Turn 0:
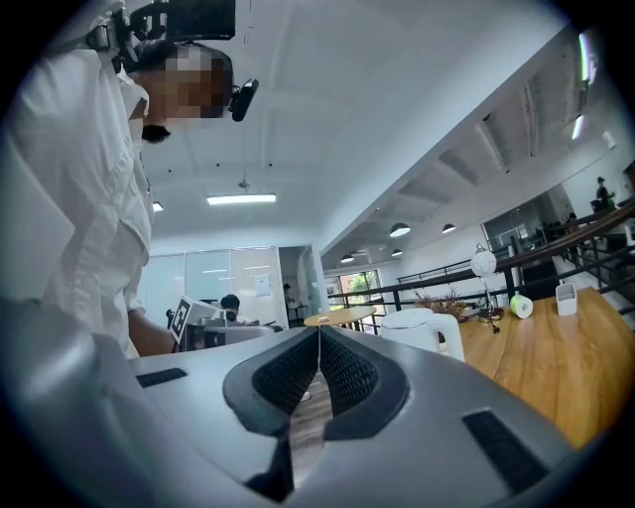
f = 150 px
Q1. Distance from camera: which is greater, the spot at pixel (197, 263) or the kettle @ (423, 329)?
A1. The spot at pixel (197, 263)

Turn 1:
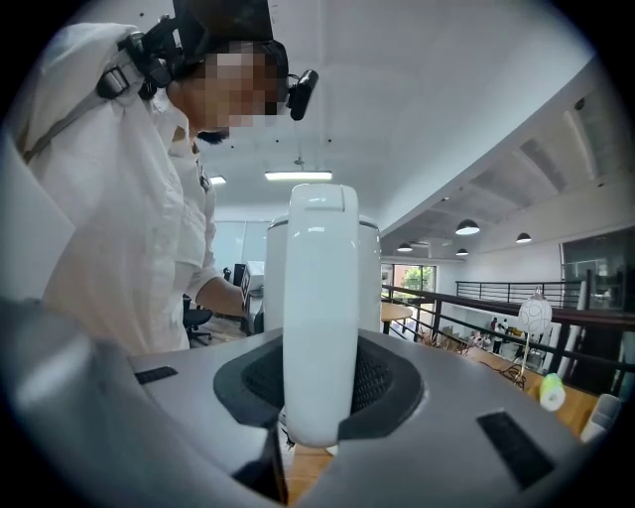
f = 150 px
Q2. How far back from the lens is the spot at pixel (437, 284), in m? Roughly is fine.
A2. Around 5.5 m

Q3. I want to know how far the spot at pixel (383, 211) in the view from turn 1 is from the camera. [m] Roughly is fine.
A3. Around 3.4 m

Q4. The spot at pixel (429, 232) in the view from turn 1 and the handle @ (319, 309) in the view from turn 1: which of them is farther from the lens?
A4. The spot at pixel (429, 232) in the view from turn 1

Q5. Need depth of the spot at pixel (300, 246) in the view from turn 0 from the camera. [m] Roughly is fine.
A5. Around 4.2 m

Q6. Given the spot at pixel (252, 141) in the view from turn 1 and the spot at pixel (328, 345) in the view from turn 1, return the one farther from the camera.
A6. The spot at pixel (252, 141) in the view from turn 1

